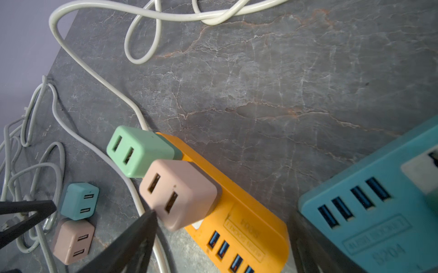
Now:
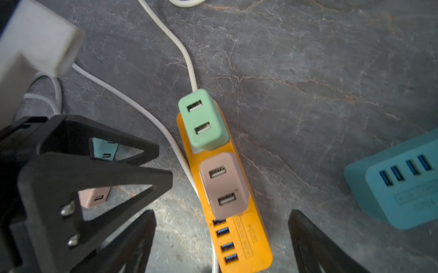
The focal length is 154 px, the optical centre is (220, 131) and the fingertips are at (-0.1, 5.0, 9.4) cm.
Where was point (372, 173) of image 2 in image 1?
[309, 210]
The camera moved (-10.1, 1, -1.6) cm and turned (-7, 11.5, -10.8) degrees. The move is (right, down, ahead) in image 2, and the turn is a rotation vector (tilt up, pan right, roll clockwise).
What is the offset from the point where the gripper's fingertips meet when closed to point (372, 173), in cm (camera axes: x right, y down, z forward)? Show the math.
Match in image 1: (309, 210)
Lens distortion: small
Without the rotation = (309, 210) rotated by (7, -11.5, 10.8) degrees = (256, 193)
Shift in x = 256 - 372 = -116 px
Pixels from centre = 256 - 220 = 36 px
Depth = (focal length * move right - pixels from centre * move ahead) / shift = (154 * (-10.1) - 36 * (-1.6)) / (-116) = (-1555.4 - (-57.6)) / (-116) = -1497.8 / (-116) = 12.9 cm
Right of the camera ~ 12.7 cm
Down from the camera ~ 3.3 cm
Offset = (right, down, depth) - fingertips = (12.7, 3.3, 12.9) - (-0.1, 5.0, 9.4) = (12.8, -1.7, 3.5) cm
Would the fingertips close on that exact spot? no
